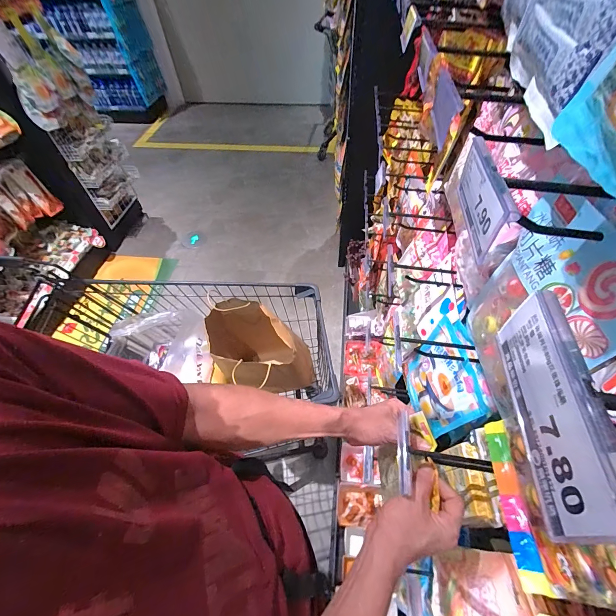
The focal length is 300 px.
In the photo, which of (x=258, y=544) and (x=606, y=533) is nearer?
(x=606, y=533)

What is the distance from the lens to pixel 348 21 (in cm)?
104.2

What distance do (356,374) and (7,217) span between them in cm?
193.1

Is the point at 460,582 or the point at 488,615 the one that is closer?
the point at 488,615

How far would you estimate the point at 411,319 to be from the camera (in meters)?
0.729

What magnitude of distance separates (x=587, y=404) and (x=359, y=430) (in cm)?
36.3

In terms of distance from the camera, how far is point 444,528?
1.103 ft

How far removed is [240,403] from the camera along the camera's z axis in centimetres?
40.7

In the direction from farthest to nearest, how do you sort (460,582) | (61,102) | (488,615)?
(61,102), (460,582), (488,615)

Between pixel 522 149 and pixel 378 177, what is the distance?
44.7 cm

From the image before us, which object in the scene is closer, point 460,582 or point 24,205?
point 460,582

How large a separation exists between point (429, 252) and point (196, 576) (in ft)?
2.344

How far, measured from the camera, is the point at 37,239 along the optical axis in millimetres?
1752

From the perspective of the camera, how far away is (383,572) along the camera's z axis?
0.321 meters

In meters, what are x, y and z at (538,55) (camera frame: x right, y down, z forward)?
(0.197, -0.216, 0.260)

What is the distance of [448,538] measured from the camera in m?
0.334

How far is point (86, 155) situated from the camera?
1.689 m

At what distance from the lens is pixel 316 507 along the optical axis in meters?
1.186

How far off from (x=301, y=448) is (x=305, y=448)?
15 millimetres

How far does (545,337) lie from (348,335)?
1.257 metres

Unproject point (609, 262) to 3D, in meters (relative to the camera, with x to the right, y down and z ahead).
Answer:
(0.231, -0.035, 0.233)

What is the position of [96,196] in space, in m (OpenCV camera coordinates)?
(-1.291, -0.682, 1.853)

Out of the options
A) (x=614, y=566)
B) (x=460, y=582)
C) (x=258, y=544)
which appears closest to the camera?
(x=614, y=566)
